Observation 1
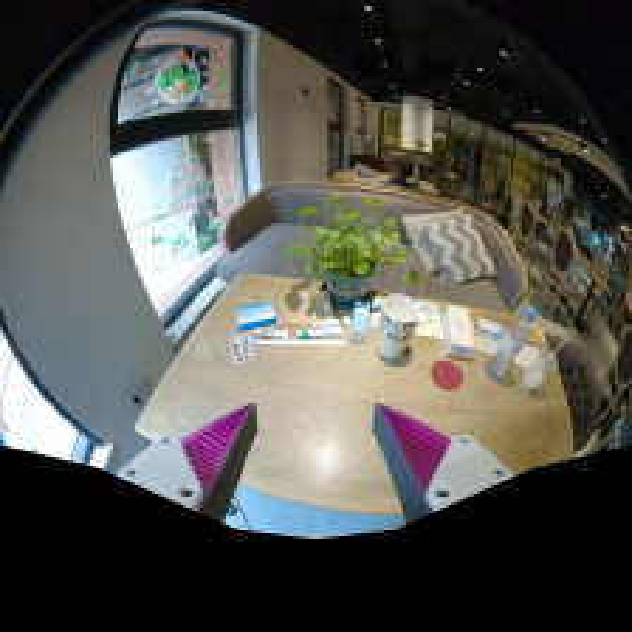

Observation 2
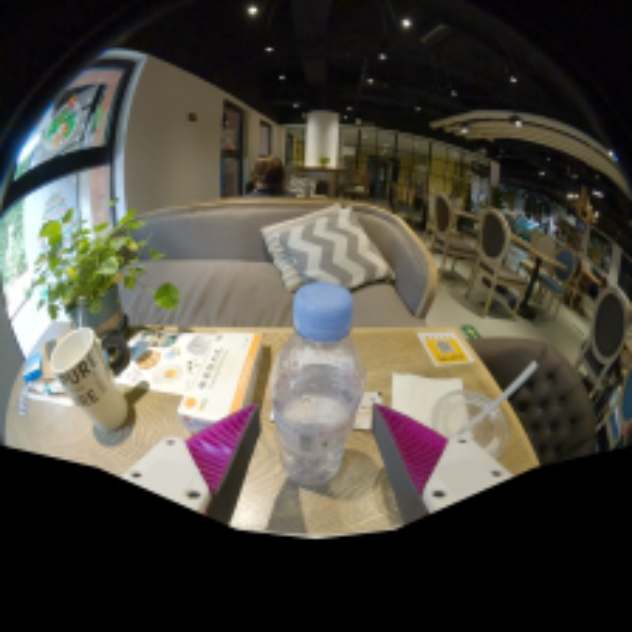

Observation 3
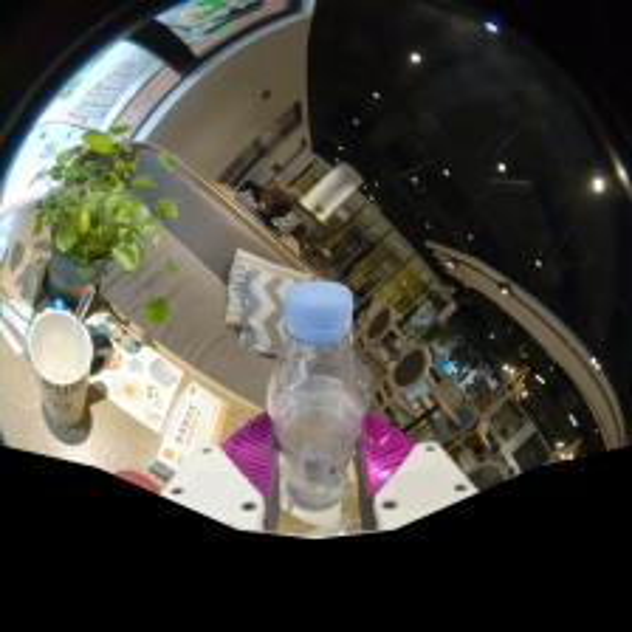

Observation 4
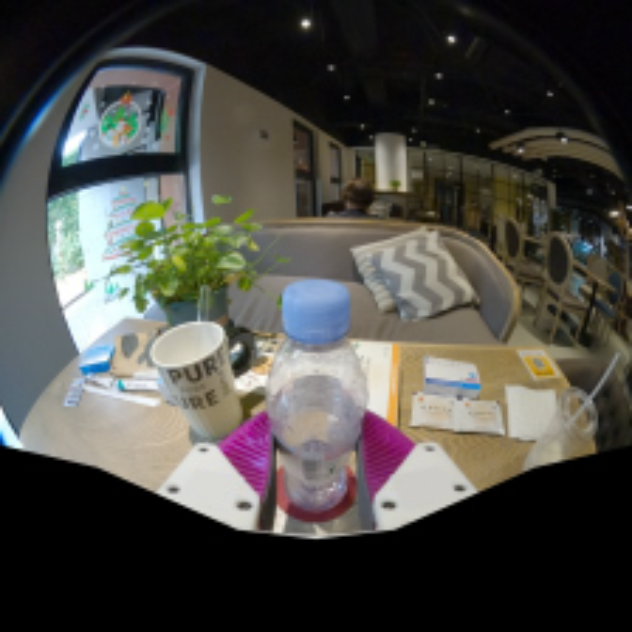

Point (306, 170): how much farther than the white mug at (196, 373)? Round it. 3.55 m.
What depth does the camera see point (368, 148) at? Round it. 4.98 m.
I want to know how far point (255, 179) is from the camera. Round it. 2.18 m.
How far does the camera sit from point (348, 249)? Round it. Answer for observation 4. 1.30 m.
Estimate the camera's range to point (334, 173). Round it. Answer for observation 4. 4.92 m.
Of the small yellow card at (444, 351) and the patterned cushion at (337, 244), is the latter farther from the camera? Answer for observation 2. Yes.
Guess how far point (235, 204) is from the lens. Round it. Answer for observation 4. 1.96 m.
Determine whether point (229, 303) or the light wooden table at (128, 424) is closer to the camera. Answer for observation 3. The light wooden table at (128, 424).
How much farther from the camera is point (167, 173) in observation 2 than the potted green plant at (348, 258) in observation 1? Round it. 1.06 m.
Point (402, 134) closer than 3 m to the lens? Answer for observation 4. No.
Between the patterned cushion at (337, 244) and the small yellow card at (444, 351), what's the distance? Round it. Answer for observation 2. 0.75 m.
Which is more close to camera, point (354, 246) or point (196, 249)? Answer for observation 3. Point (196, 249).
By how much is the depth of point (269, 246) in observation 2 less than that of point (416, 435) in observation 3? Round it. 1.88 m.
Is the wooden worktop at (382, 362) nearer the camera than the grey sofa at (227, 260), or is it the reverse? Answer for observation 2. The wooden worktop.
